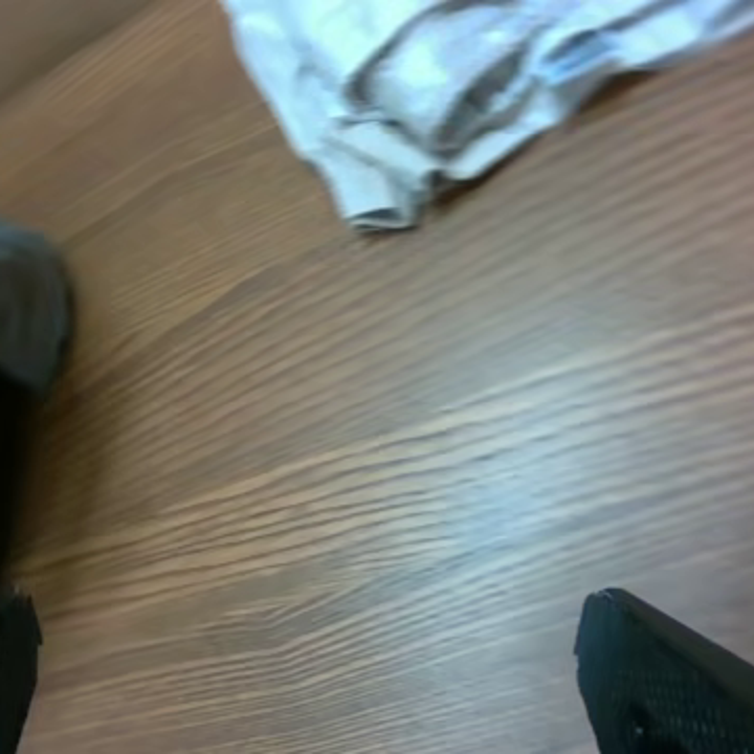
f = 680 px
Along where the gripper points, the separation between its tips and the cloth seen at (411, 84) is 0.301 m.
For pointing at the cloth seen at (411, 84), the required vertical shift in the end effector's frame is up.
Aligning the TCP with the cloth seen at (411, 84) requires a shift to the right.
